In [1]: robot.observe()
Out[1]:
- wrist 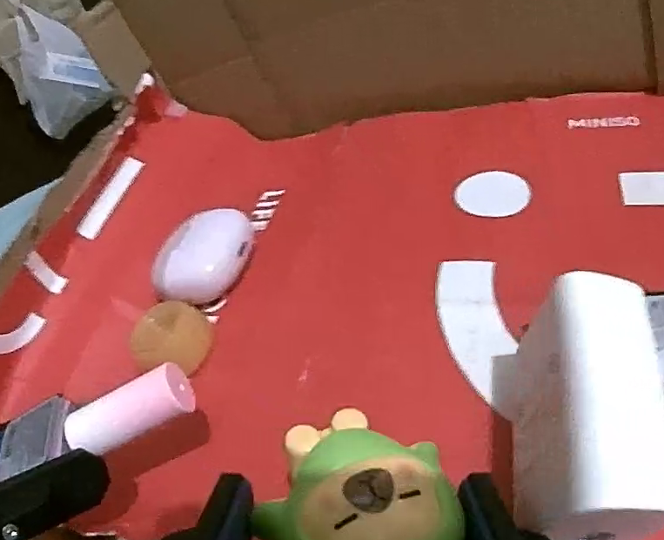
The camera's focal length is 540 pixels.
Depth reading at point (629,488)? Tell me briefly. Point (629,488) appears at a camera distance of 8.4 centimetres.
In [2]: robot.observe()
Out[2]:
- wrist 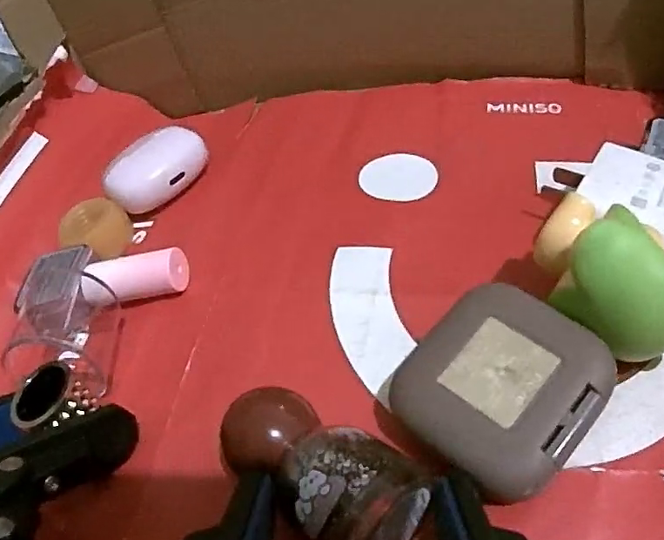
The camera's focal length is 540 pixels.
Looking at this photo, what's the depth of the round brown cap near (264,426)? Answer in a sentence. The distance between the camera and the round brown cap near (264,426) comes out to 12.5 centimetres.
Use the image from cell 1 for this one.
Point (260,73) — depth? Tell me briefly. The image puts point (260,73) at a depth of 29.7 centimetres.
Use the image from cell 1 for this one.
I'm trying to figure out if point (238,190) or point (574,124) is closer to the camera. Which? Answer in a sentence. Of point (238,190) and point (574,124), the one in front from the camera's view is point (574,124).
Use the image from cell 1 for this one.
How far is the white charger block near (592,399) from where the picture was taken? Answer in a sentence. The white charger block near (592,399) appears at a camera distance of 10.0 centimetres.
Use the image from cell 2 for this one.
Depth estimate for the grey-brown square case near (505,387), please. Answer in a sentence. The camera depth at the grey-brown square case near (505,387) is 11.9 centimetres.
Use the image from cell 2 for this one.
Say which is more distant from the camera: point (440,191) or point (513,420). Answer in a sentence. Of point (440,191) and point (513,420), the one farther from the camera is point (440,191).
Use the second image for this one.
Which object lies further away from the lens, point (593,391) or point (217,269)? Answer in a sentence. As for point (593,391) and point (217,269), the farther away is point (217,269).
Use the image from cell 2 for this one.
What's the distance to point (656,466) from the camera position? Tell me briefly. The camera depth at point (656,466) is 11.3 centimetres.
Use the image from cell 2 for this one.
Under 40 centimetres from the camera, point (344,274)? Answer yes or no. Yes.
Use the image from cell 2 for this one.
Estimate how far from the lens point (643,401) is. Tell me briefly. The distance from the camera to point (643,401) is 12.6 centimetres.
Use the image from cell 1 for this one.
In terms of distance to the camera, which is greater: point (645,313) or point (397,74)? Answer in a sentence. Between point (645,313) and point (397,74), the one lying at greater depth is point (397,74).
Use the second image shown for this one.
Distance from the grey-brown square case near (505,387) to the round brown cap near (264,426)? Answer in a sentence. The straight-line distance between the round brown cap near (264,426) and the grey-brown square case near (505,387) is 5.9 centimetres.
